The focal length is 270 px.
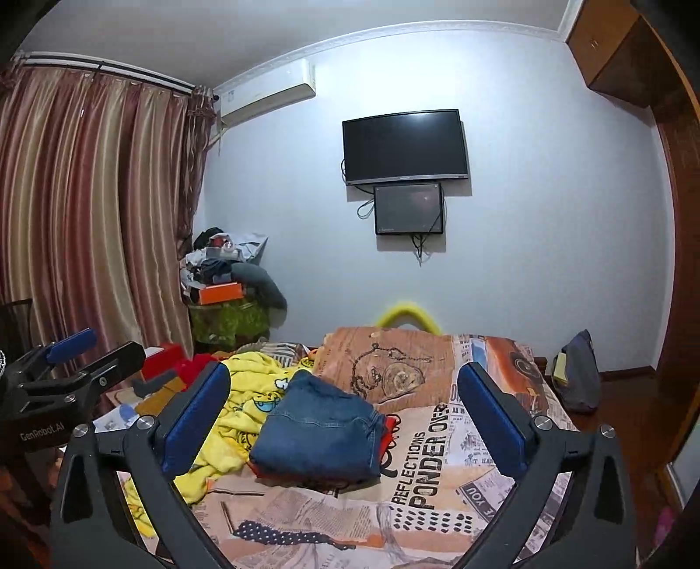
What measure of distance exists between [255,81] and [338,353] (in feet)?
6.737

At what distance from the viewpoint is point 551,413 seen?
488mm

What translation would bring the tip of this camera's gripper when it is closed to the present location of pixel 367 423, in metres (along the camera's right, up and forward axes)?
(0.049, -0.217, 0.340)

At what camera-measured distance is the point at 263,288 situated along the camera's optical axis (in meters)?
1.755

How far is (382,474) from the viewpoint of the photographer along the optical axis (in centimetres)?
38.5

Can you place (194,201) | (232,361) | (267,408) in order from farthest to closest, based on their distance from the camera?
(194,201) > (232,361) > (267,408)

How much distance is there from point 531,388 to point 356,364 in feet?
1.773

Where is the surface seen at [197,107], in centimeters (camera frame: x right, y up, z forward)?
(-122.3, 155.1, 166.1)

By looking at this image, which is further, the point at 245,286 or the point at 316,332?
the point at 316,332

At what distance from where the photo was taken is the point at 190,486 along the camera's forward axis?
36.2 centimetres

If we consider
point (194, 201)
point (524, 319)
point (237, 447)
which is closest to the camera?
point (237, 447)

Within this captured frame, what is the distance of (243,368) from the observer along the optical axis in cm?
71.6

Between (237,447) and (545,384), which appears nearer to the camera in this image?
(237,447)

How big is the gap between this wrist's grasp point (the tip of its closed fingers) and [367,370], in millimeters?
662

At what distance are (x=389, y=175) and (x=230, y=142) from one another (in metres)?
1.419

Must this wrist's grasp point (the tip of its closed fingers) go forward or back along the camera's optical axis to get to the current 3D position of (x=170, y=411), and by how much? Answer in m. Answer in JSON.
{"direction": "back", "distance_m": 0.054}

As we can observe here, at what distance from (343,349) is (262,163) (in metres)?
1.619

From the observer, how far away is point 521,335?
1360 mm

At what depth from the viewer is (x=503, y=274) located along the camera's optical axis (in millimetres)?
1349

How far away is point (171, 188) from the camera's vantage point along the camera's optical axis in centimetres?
167.2

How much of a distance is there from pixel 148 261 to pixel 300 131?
4.547 feet

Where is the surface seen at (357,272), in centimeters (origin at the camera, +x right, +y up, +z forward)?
(10.5, 10.7, 169.0)

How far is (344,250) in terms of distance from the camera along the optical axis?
169.6 centimetres

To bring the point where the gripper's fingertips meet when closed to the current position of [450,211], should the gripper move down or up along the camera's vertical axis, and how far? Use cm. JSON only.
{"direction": "up", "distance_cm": 48.2}

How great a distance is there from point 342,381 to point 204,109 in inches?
94.08

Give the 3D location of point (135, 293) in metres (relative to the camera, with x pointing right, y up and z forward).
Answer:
(-1.375, -0.027, 1.428)
